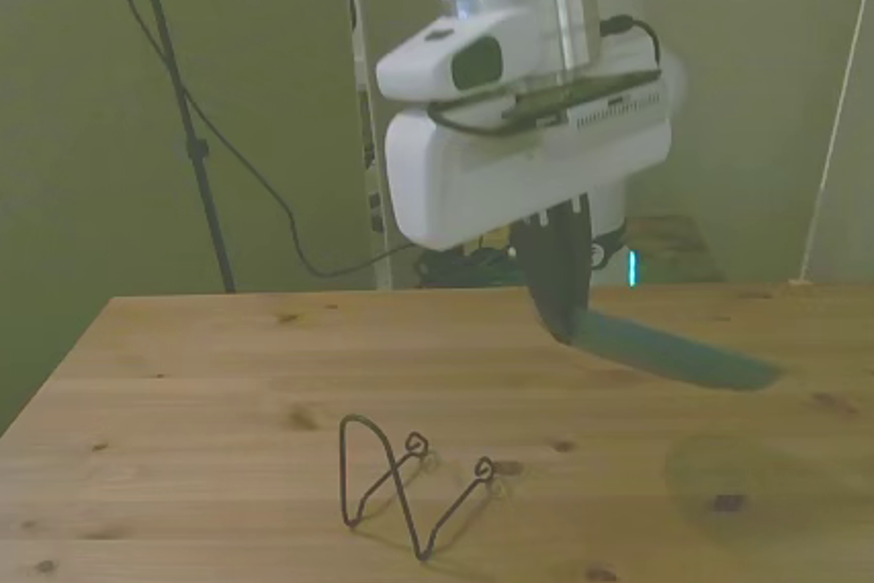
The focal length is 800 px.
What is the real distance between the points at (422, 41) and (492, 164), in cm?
7.6
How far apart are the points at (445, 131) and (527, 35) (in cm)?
6.5
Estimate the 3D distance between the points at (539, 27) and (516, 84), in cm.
3.7
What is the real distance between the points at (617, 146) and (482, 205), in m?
0.108
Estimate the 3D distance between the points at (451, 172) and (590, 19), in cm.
11.3
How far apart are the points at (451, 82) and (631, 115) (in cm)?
14.7
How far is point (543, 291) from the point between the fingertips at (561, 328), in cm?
3.5
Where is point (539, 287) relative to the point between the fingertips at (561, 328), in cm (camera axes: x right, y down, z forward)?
-1.7, -2.6, -2.0
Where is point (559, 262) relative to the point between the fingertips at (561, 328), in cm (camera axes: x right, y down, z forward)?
-0.5, -4.1, -3.1
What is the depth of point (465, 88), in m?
0.415
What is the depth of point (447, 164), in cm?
43.6
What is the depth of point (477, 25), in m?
0.418
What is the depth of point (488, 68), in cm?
41.8
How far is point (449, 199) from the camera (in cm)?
44.3
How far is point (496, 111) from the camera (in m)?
0.441
